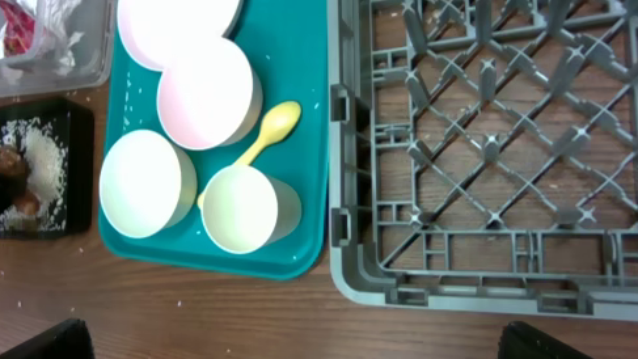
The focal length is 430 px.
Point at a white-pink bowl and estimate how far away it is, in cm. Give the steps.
Position in the image: (208, 88)
Endpoints: (161, 122), (252, 70)
Size in pixels = √((252 - 161)² + (122 - 70)²) = 105 px
True size ≈ 11.5 cm
Depth = focal length × true size / size in pixels = 430 × 11.5 / 105 = 47.1 cm
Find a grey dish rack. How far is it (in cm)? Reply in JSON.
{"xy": [523, 125], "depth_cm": 35.2}
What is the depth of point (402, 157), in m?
0.398
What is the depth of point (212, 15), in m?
0.500
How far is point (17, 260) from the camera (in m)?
0.619
